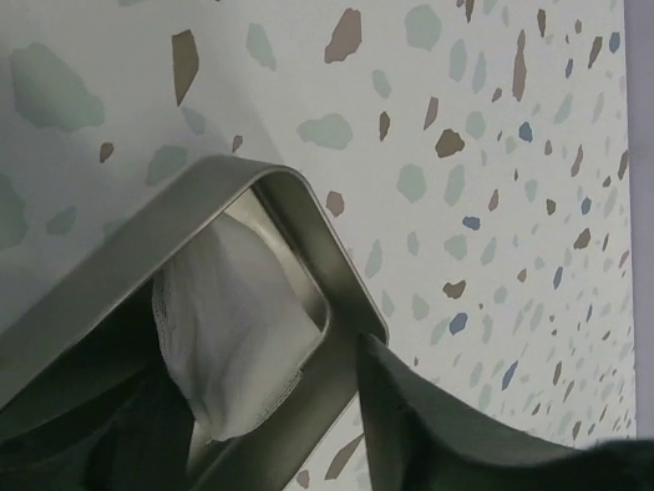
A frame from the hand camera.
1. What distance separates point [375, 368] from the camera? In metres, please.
Roughly 0.121 metres
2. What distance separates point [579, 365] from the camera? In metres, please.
Roughly 0.406 metres
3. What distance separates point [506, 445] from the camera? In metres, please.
Roughly 0.071 metres
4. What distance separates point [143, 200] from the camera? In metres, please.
Roughly 0.128 metres
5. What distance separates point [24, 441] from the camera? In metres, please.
Roughly 0.073 metres
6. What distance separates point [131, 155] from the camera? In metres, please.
Roughly 0.123 metres
